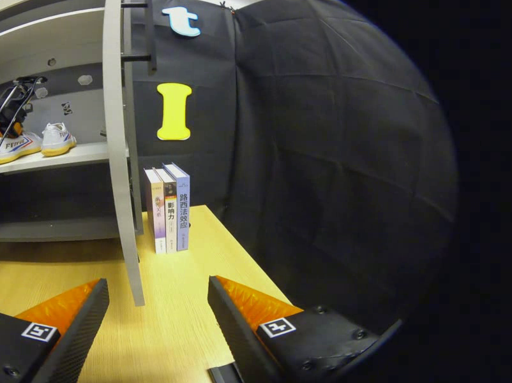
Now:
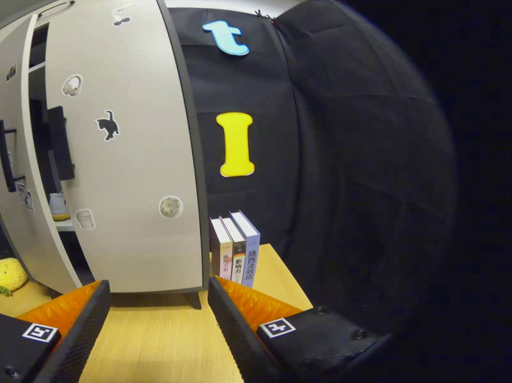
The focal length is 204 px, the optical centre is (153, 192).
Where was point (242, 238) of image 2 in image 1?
[173, 179]
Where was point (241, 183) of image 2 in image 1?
[178, 147]
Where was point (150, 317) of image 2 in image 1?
[88, 270]
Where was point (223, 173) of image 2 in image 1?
[160, 135]
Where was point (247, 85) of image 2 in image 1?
[191, 61]
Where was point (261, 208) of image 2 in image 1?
[197, 172]
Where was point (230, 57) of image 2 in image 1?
[181, 37]
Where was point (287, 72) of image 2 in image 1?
[234, 54]
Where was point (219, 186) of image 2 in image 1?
[155, 148]
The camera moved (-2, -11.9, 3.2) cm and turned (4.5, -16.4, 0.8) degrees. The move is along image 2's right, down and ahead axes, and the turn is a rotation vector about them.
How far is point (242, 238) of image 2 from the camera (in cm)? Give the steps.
In image 1: (173, 179)
Lens distortion: too large to triangulate
Depth ≈ 44.2 cm
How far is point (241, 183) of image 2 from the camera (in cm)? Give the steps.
In image 1: (178, 147)
Lens distortion: too large to triangulate
Depth ≈ 78.1 cm
